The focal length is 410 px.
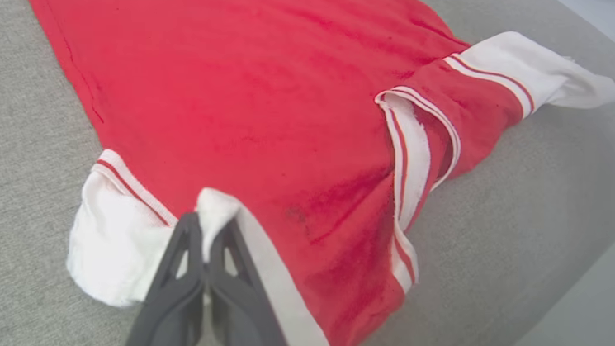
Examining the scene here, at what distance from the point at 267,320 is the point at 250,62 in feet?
0.851

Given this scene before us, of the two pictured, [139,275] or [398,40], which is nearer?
[139,275]

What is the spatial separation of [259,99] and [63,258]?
0.162 meters

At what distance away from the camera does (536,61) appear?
13.56 inches

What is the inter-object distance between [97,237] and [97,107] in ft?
0.310

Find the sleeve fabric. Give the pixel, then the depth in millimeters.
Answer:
[111, 240], 176 millimeters

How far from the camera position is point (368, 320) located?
21.9 cm

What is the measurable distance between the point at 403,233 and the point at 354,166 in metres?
0.052

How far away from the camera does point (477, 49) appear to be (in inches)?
13.80

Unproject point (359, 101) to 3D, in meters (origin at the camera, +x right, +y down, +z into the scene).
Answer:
(0.037, -0.052, 0.312)

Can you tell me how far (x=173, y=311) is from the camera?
0.228 ft

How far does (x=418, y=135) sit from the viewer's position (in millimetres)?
284

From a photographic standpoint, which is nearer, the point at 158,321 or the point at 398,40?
the point at 158,321

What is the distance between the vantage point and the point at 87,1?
29.5 cm

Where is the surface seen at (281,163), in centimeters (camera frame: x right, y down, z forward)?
(-1.7, -0.6, 25.4)

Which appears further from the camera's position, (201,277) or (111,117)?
(111,117)

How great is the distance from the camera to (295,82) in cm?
30.3

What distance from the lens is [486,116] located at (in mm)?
314
